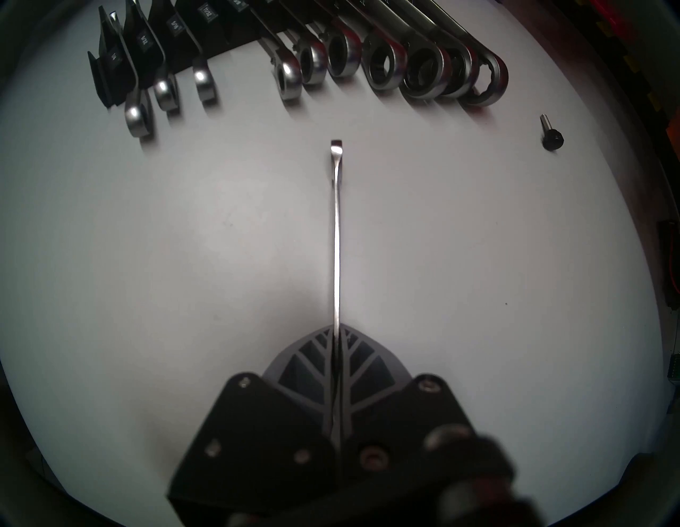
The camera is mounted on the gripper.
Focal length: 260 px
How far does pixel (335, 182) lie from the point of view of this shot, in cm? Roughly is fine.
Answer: about 13 cm
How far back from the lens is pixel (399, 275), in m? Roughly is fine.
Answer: about 0.13 m
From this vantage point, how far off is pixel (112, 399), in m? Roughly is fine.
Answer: about 0.10 m
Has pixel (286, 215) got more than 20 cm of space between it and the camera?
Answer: no
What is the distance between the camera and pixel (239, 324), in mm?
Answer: about 114 mm
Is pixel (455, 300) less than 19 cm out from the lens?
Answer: yes
